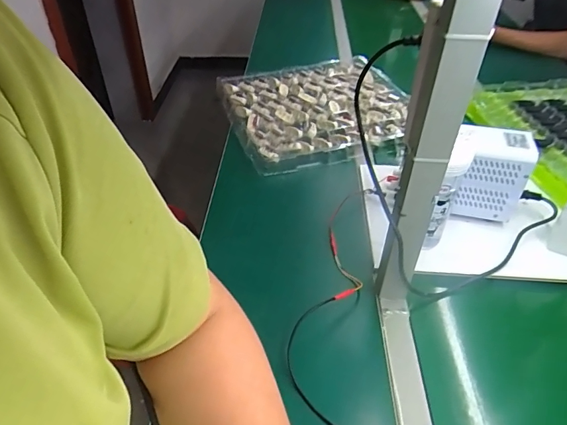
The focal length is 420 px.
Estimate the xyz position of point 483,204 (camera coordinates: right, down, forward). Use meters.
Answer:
(0.332, -0.013, 0.726)

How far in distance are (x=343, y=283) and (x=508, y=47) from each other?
2.984 ft

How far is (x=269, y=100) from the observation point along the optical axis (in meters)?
1.07

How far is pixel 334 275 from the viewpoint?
0.69 meters

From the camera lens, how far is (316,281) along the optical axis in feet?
2.26

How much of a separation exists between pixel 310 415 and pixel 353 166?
20.99 inches

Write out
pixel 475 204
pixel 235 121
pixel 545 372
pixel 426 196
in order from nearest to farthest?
pixel 426 196 → pixel 475 204 → pixel 545 372 → pixel 235 121

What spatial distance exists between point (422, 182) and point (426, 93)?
103 millimetres

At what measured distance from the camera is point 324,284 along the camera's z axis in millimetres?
678

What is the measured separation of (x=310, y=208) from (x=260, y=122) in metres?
0.30

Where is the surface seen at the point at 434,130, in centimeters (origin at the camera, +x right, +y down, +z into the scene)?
(16.4, -9.0, 47.0)

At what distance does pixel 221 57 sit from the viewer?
8.300ft

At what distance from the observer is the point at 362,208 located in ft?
2.59

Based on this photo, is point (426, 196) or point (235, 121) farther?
point (235, 121)

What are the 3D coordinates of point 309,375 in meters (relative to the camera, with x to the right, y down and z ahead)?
(0.037, 0.230, 0.602)

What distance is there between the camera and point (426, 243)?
69.1 centimetres

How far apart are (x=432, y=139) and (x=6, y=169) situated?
1.402 feet

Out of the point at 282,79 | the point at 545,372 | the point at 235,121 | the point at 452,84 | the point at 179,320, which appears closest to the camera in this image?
the point at 179,320

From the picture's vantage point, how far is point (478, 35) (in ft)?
1.29

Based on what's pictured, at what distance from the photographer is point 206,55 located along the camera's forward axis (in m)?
2.63

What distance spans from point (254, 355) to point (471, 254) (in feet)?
1.94

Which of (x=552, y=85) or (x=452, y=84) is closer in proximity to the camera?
(x=452, y=84)

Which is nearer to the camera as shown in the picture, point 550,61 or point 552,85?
point 552,85
